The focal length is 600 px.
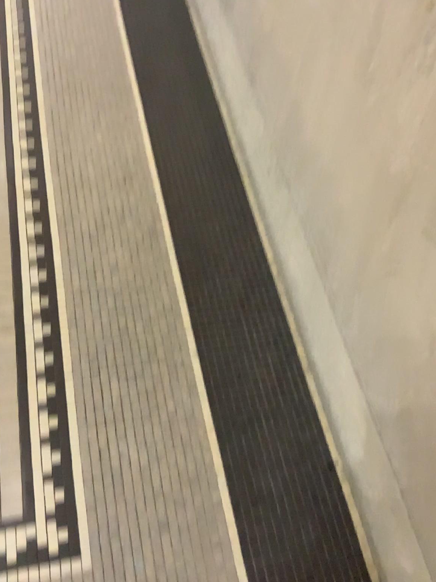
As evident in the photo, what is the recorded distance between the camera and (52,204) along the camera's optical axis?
1694 millimetres

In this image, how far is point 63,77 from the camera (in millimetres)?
2007

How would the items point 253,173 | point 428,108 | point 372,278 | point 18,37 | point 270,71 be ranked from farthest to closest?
point 18,37 > point 253,173 > point 270,71 > point 372,278 > point 428,108

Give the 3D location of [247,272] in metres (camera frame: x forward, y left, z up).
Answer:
(1.68, -0.08, 0.05)

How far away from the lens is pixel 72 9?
2.22 m

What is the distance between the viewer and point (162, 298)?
1582 millimetres

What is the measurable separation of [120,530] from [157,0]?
6.43 ft

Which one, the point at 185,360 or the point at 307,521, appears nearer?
the point at 307,521

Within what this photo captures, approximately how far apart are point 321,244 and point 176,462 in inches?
23.4

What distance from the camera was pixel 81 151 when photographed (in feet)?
6.01

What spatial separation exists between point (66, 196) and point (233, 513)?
983 mm

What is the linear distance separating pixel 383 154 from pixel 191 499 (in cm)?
82

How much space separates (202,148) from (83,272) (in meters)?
0.62

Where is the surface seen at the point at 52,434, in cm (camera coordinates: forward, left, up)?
(133, 37, -32)

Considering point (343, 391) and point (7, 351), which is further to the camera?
point (7, 351)

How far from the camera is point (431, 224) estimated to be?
3.14ft

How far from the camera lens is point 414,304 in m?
1.02

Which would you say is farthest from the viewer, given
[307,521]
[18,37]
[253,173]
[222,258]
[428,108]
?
[18,37]

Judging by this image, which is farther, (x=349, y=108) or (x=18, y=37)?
(x=18, y=37)

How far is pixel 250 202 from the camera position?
1.83 m

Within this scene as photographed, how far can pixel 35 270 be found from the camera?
5.12 feet

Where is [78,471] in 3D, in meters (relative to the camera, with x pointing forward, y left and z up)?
(1.29, 0.30, -0.39)

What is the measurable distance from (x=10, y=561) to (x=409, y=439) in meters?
0.81
